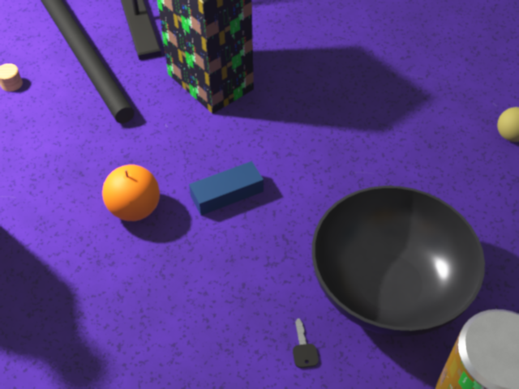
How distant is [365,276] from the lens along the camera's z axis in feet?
2.391

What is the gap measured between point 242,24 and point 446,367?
0.427 meters

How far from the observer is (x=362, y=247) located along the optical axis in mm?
747

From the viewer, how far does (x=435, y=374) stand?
66.9 centimetres

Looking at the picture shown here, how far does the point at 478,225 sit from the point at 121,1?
1.851ft

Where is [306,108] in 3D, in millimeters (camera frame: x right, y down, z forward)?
(57, -105, 879)

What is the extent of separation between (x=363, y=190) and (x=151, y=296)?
0.782ft

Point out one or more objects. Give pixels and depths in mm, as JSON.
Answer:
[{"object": "bowl", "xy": [397, 260], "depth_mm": 740}, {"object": "cylinder", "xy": [10, 78], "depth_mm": 884}]

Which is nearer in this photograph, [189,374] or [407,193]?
[189,374]

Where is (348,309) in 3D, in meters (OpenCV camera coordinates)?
(0.079, 0.103, 0.646)

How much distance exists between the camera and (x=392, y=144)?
842 mm

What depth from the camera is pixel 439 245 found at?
0.733m

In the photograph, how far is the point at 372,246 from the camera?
0.749 meters

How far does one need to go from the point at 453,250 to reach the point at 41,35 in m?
0.606

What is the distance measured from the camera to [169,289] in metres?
0.726

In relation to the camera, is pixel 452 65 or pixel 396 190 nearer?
pixel 396 190

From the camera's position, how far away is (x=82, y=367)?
67.6 centimetres
